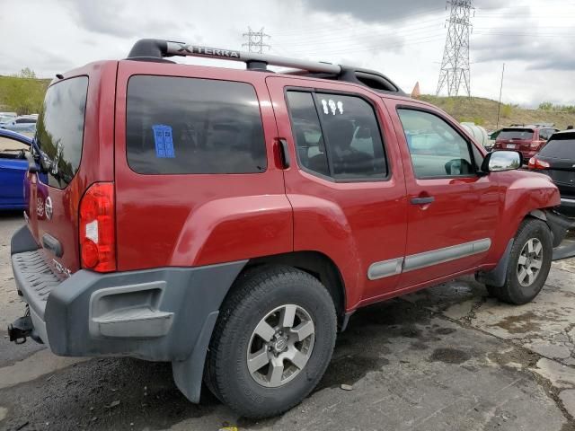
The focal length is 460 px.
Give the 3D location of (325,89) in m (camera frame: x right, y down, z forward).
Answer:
(0.24, -0.80, 2.90)

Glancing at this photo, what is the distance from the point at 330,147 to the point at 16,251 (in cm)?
219

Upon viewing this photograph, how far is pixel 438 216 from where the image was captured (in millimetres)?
3336

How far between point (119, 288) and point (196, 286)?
0.34 meters

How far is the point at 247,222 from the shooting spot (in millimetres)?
2271

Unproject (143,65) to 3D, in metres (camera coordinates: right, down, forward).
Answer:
(-0.69, -0.72, 2.20)

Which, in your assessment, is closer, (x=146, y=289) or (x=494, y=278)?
(x=146, y=289)

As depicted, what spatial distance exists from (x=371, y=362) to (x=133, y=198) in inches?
81.6

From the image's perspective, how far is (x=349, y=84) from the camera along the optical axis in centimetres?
308

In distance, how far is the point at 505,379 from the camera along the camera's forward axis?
9.95 ft

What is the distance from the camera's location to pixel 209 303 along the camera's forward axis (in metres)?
2.23

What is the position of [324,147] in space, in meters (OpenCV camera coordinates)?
(0.23, -0.41, 2.78)

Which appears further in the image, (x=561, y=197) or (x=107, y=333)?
(x=561, y=197)

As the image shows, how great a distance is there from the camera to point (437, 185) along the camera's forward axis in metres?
3.32

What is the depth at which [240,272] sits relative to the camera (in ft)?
7.95

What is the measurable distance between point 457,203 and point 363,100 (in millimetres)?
1091

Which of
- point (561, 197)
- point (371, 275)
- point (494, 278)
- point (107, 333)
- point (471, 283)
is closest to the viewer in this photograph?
point (107, 333)

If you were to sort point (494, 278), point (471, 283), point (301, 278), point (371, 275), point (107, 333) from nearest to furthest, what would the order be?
point (107, 333), point (301, 278), point (371, 275), point (494, 278), point (471, 283)

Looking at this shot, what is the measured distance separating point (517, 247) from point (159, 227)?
11.1ft

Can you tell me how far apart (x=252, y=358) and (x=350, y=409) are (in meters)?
0.71

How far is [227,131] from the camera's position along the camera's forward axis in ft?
7.69

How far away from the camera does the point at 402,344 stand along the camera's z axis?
11.6 ft

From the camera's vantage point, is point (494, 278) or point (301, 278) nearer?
point (301, 278)
